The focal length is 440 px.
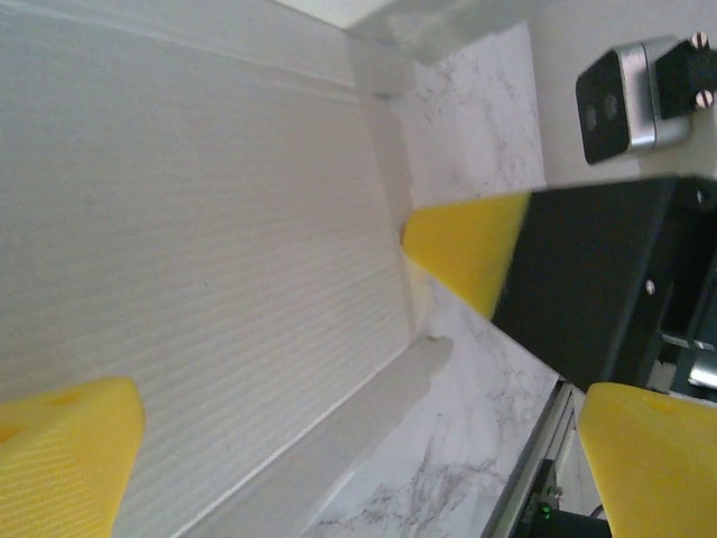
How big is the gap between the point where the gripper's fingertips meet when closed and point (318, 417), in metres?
0.080

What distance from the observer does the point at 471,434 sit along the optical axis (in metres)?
0.302

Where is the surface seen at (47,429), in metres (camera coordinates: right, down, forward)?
(-0.049, 0.026, 0.069)

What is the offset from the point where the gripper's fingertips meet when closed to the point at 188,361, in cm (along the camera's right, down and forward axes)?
(-4.8, -0.3, 2.8)

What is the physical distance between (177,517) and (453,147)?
0.900 feet

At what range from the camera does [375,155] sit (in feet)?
0.719

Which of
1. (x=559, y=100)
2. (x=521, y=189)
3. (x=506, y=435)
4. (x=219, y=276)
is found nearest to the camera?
(x=219, y=276)

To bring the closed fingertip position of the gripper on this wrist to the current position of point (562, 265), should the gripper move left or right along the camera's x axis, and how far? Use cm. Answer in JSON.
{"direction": "right", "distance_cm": 5.1}

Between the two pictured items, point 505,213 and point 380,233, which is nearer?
point 505,213

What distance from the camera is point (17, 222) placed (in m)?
0.091

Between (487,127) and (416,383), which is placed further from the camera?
(487,127)

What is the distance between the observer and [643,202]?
105 mm

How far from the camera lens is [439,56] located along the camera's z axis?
0.931 ft

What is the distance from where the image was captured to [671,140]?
0.524 ft

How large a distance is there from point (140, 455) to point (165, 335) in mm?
30

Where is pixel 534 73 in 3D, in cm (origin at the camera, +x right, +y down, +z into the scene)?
(25.9, -28.2, 63.4)

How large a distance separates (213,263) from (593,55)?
66.0cm

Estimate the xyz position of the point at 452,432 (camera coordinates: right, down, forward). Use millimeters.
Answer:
(60, 103, 274)

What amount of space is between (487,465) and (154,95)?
323mm

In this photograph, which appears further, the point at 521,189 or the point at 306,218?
the point at 521,189

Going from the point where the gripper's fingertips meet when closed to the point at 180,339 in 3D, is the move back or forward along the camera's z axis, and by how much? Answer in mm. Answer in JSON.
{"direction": "forward", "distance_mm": 26}

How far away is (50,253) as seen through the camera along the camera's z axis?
96 mm

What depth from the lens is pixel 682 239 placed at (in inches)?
4.57

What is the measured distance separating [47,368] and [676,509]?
0.397ft

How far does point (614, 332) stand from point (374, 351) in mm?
114

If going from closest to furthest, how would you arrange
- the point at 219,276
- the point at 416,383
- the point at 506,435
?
the point at 219,276
the point at 416,383
the point at 506,435

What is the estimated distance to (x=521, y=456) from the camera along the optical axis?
40.8cm
